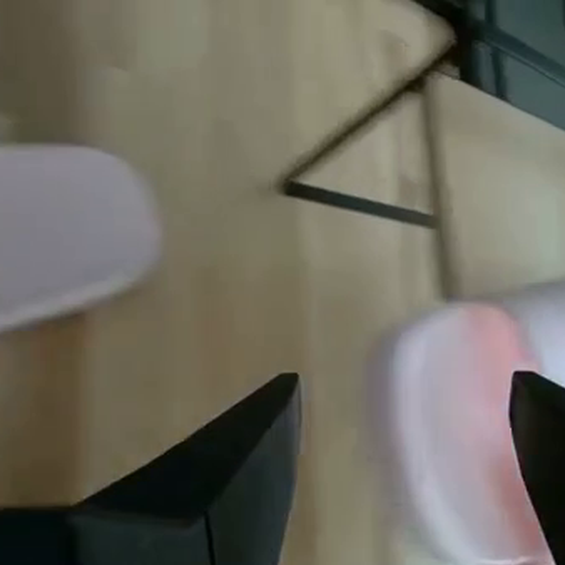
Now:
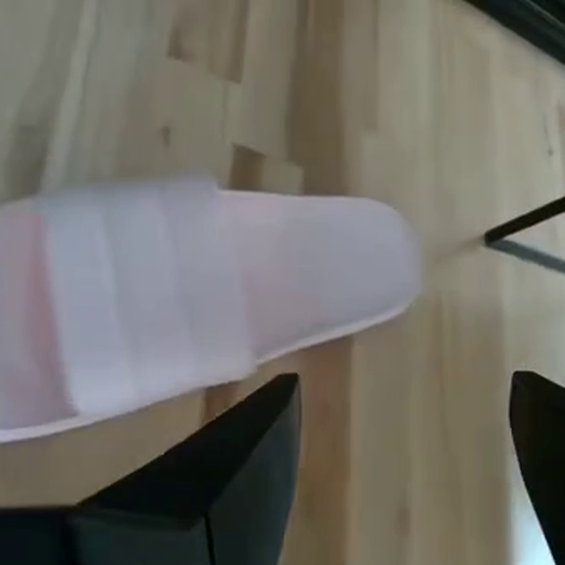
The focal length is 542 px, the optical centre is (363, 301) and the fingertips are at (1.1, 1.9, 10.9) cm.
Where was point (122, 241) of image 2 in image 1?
out of view
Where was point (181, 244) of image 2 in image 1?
out of view
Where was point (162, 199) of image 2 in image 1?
out of view
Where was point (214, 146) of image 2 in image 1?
out of view
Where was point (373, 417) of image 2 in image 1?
[116, 402]
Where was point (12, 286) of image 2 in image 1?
out of view
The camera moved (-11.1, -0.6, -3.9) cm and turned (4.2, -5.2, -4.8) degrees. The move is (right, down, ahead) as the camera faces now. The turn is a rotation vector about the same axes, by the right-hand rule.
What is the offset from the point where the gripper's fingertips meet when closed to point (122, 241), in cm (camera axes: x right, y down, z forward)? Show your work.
Match in image 1: out of view, so can't triangulate
Depth ≈ 21.0 cm
Right of the camera = (x − centre x) × depth / focal length = (122 − 363) × 21.0 / 542 = -9.3 cm
Down from the camera = (y − centre y) × depth / focal length = (241 − 301) × 21.0 / 542 = -2.3 cm
Offset = (right, down, depth) − fingertips = (-9.3, -2.3, 21.0) − (1.1, 1.9, 10.9) = (-10.4, -4.2, 10.1) cm
Between the fingers? no
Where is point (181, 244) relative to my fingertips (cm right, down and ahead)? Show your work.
Match in image 1: out of view, so can't triangulate
Depth ≈ 21.7 cm
Right of the camera = (x − centre x) × depth / focal length = (181 − 363) × 21.7 / 542 = -7.3 cm
Down from the camera = (y − centre y) × depth / focal length = (244 − 301) × 21.7 / 542 = -2.3 cm
Offset = (right, down, depth) − fingertips = (-7.3, -2.3, 21.7) − (1.1, 1.9, 10.9) = (-8.4, -4.2, 10.8) cm
Between the fingers? no
